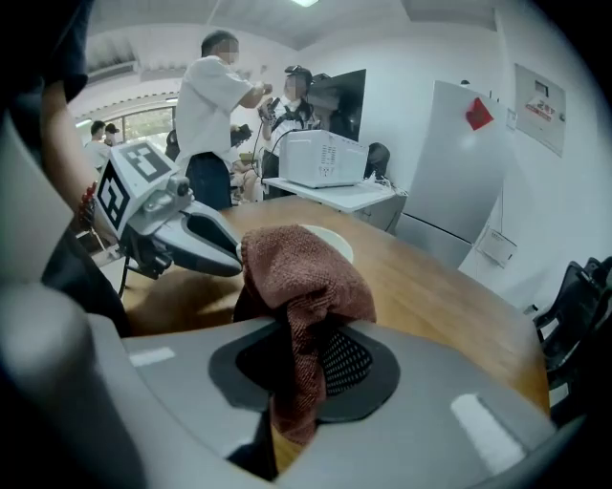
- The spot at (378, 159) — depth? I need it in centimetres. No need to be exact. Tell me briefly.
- The spot at (378, 159) appears at a camera distance of 103 cm.
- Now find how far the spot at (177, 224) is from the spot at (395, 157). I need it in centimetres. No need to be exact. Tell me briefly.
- The distance separating the spot at (395, 157) and the spot at (177, 224) is roughly 161 cm.
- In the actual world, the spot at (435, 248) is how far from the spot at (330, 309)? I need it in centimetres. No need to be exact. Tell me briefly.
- Going straight from the spot at (435, 248) to the spot at (330, 309) covers 105 cm.
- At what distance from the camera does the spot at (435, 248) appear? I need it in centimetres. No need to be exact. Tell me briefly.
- In this image, the depth of the spot at (435, 248) is roughly 75 cm.
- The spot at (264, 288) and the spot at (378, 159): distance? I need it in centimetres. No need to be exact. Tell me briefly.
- Straight-line distance, the spot at (264, 288) to the spot at (378, 159): 134 cm.
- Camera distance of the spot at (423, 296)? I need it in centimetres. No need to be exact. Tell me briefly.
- From where the picture was taken, the spot at (423, 296) is about 21 cm away.
